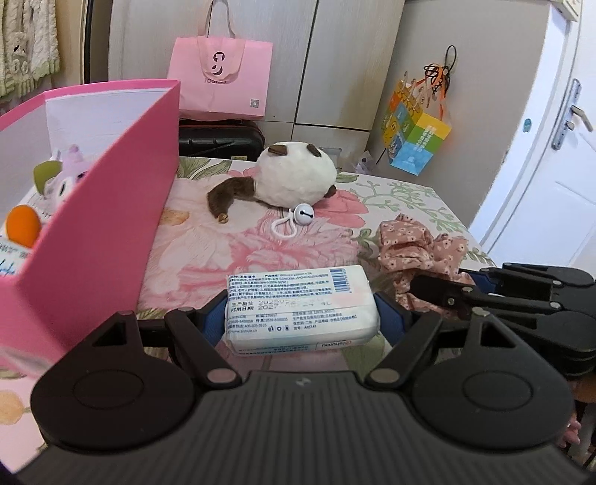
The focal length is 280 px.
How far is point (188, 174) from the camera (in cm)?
30.6
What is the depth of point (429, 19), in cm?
69.2
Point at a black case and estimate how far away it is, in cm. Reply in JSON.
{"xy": [230, 138], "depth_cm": 75.3}
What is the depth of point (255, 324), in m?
0.120
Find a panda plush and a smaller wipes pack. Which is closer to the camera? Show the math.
Panda plush: at (294, 174), depth ≈ 25.4 cm
Smaller wipes pack: at (323, 309), depth ≈ 12.8 cm
Comparison: 12.8 < 25.4
Closer: smaller wipes pack
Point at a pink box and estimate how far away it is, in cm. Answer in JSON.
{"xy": [83, 271], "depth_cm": 8.9}
